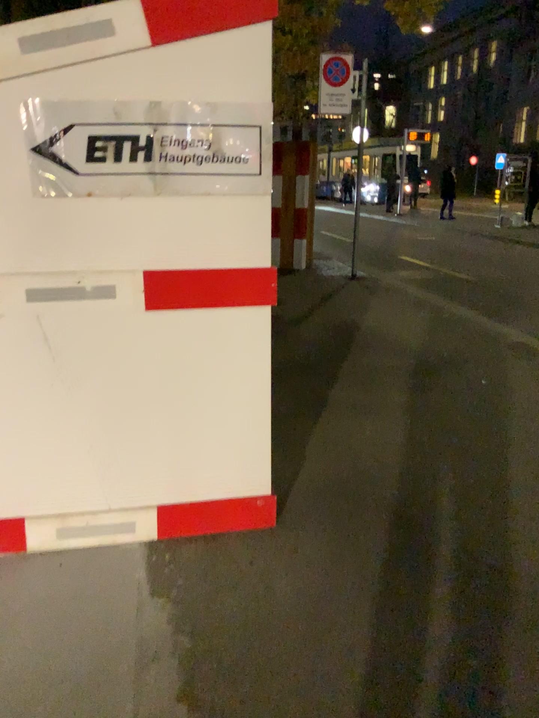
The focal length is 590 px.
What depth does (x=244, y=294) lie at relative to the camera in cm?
224

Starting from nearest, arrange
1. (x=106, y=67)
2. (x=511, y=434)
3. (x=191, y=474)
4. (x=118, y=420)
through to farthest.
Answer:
(x=106, y=67), (x=118, y=420), (x=191, y=474), (x=511, y=434)

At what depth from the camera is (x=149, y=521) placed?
7.89 ft

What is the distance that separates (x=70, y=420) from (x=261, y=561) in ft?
2.96

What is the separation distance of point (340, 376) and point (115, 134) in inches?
110

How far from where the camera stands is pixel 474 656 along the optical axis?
6.08 ft

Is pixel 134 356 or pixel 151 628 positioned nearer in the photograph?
pixel 151 628

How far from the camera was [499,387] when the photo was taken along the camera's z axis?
4.28 metres

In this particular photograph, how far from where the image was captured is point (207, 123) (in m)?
2.03

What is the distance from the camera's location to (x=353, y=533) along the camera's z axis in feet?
8.16

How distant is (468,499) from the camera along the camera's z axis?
9.10 feet

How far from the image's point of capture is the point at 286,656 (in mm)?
1833

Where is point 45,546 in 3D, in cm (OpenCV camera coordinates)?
(-88, 77, 233)

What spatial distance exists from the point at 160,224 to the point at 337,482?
1535 millimetres

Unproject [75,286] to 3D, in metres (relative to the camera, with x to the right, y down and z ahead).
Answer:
(-0.68, -0.23, 2.10)

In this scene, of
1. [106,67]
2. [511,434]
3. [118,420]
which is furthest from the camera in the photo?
[511,434]

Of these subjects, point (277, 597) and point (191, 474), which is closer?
point (277, 597)

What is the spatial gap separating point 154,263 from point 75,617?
48.7 inches

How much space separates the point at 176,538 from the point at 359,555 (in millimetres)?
736

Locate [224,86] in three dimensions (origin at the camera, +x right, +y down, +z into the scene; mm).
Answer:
(-150, -905, 2033)

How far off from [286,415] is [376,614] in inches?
69.2

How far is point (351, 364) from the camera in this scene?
4.63 metres

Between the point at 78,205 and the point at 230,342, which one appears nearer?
the point at 78,205
